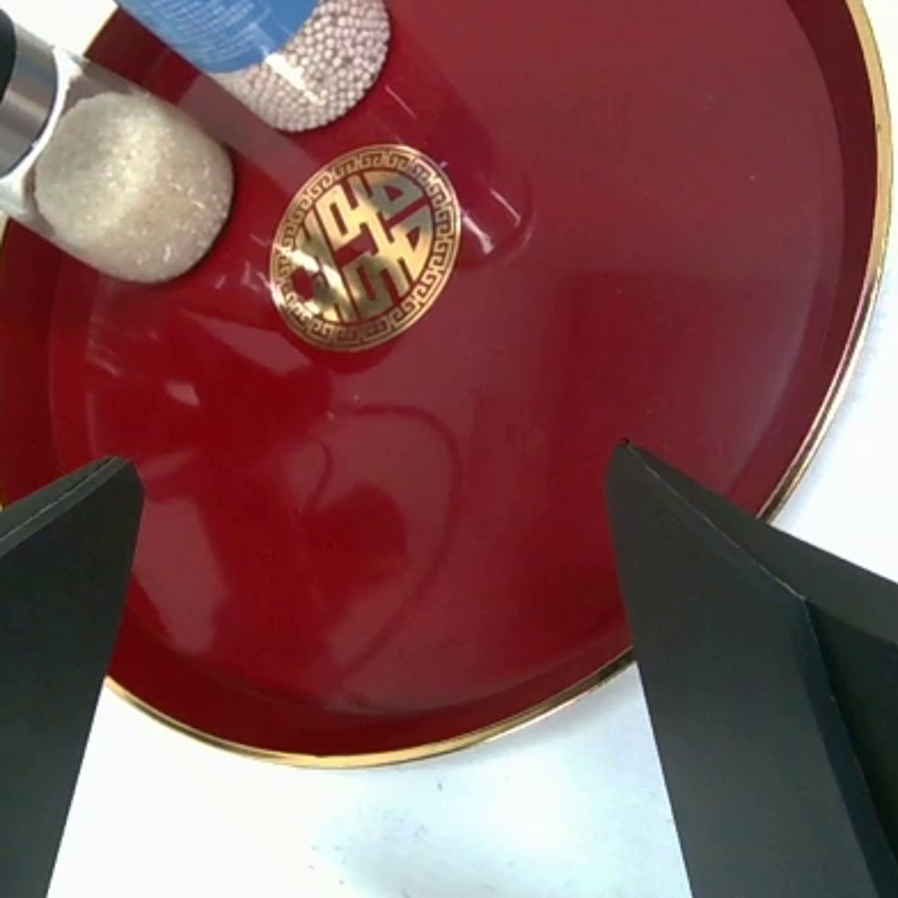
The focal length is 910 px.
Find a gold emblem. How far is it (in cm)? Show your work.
Location: (367, 239)
Edges: (288, 325), (440, 173)
Size in the image = √((440 - 288)² + (325 - 173)²) = 215 px
Actual size ≈ 6.9 cm
Depth = focal length · actual size / size in the image = 910 · 6.9 / 215 = 29.2 cm
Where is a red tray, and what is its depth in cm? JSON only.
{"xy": [633, 90], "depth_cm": 25.7}
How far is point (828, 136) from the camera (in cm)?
22.5
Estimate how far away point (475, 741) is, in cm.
20.5
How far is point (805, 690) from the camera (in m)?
0.076
